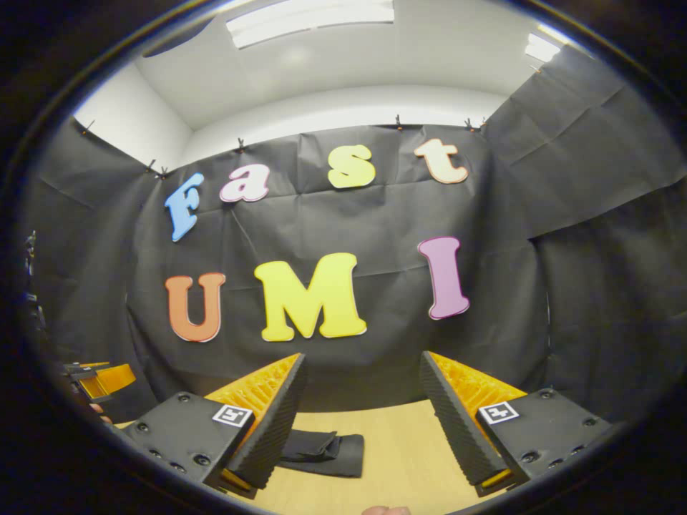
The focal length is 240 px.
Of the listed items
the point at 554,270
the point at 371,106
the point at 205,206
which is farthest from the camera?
the point at 371,106

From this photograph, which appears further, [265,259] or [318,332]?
[265,259]

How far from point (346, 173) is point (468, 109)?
1.168 metres

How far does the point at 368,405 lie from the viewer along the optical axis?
64.6 centimetres

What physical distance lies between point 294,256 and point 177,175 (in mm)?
787

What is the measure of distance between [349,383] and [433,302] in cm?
41.4

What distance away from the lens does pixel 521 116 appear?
0.627 metres

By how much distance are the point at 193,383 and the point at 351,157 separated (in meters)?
1.265

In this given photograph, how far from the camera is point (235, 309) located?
0.738m

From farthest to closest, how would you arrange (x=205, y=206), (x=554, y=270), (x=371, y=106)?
(x=371, y=106), (x=205, y=206), (x=554, y=270)

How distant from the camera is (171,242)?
2.451 feet

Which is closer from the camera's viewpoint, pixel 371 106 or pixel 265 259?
pixel 265 259

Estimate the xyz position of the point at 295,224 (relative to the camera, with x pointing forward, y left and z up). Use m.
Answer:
(0.830, 0.180, 0.137)

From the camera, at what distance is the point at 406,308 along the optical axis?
69.4cm

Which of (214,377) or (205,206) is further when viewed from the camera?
(205,206)

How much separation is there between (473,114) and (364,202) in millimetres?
1124

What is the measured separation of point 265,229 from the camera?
0.819 metres

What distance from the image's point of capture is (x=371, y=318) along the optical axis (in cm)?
69.6

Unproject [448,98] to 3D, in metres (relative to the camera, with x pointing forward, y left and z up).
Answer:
(1.236, -0.775, 1.431)

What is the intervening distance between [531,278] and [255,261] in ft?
3.468

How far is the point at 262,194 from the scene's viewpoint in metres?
0.878

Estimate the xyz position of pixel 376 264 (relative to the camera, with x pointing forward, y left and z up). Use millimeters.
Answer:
(755, -111, -26)

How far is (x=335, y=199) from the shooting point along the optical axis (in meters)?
0.868
